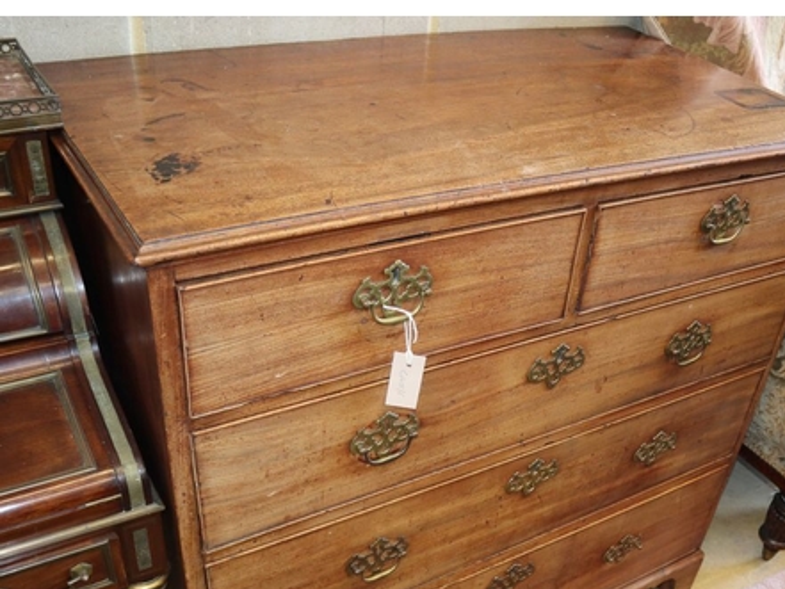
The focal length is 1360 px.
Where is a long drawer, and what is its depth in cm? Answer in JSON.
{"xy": [472, 408], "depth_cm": 192.5}
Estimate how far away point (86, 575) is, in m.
1.71
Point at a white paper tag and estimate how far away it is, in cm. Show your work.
Position in the image: (404, 379)
Endpoints: (401, 408), (410, 355)
Size in pixels = √((410 − 401)² + (408 − 355)²) = 54 px
True size ≈ 7.2 cm
Distance from the camera = focal length × true size / size in pixels = 1360 × 7.2 / 54 = 181.3 cm
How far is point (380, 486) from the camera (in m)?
1.92
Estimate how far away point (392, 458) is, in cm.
188.8
